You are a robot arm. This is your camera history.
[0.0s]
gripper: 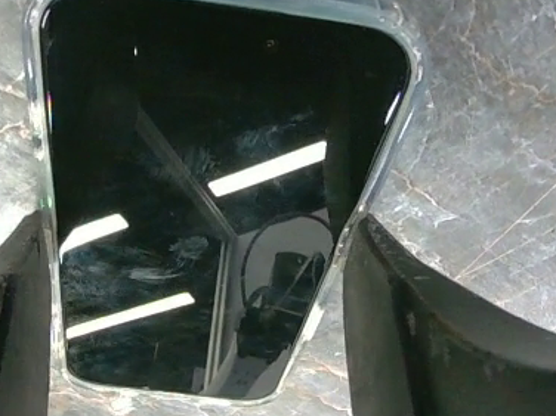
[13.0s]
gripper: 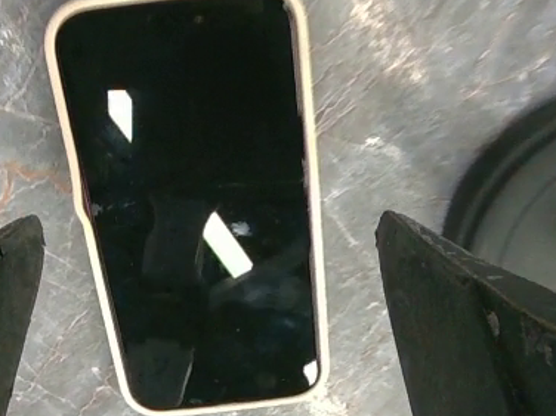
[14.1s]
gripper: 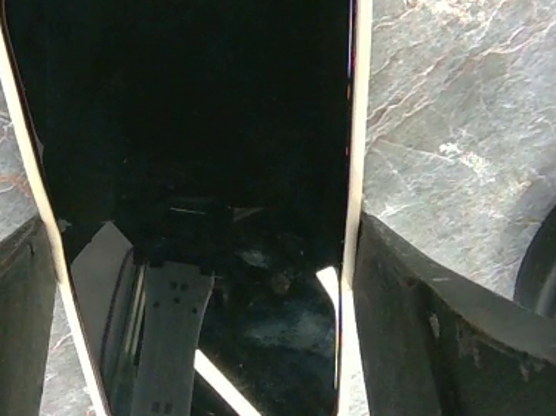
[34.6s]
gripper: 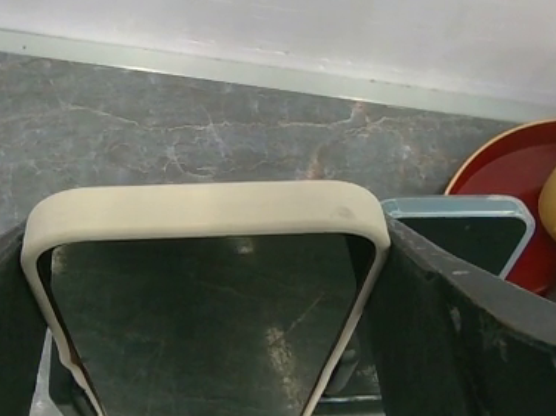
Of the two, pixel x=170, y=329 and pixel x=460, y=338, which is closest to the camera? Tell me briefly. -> Pixel x=460, y=338.
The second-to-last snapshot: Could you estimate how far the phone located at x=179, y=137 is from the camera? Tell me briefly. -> Close to 12.6 cm.
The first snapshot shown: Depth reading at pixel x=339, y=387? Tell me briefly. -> Looks like 22.4 cm.
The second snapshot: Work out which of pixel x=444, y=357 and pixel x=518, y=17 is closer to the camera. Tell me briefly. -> pixel x=444, y=357
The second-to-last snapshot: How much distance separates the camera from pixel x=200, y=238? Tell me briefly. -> 14.2 cm.
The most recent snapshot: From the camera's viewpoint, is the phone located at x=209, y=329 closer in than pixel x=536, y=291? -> Yep
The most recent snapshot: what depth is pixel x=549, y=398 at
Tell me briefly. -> Roughly 7.0 cm.
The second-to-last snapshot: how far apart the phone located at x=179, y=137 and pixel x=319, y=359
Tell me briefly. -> roughly 7.8 cm
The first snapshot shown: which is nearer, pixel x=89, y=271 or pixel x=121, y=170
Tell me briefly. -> Pixel x=121, y=170, by the look of it.
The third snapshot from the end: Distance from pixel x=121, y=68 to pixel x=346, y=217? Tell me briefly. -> ~9.2 cm
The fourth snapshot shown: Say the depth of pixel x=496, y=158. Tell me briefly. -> 45.6 cm or so.
